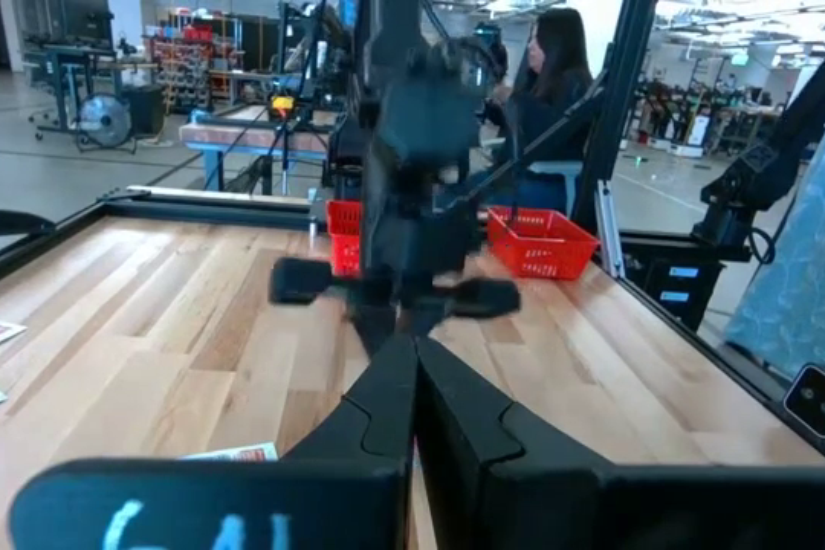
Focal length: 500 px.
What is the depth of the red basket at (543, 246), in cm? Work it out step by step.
Real size ~ 14.0 cm
Opposite edges: (489, 241), (595, 247)
Apparent size = sqrt((595 - 489)**2 + (247 - 241)**2) = 106 px
Distance = focal length * real size / apparent size = 500 * 14.0 / 106 = 66.0 cm
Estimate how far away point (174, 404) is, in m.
0.37
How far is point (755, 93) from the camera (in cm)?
337.4
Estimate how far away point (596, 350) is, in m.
0.49
